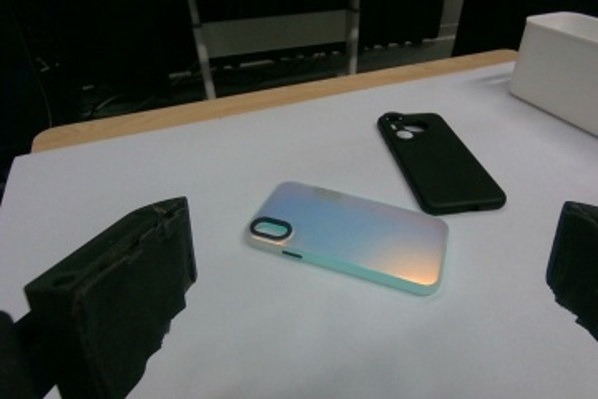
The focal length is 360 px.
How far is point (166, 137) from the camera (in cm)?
38.3
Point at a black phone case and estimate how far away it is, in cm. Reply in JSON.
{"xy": [452, 185], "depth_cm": 32.0}
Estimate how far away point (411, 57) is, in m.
2.41
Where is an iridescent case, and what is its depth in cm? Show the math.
Location: (377, 241)
Edges: (261, 208), (442, 260)
Size in pixels = sqrt((442 - 261)^2 + (260 - 208)^2) = 188 px
Real size: about 14.3 cm
Distance = focal length * real size / size in pixels = 360 * 14.3 / 188 = 27.4 cm
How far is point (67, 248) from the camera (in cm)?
26.2
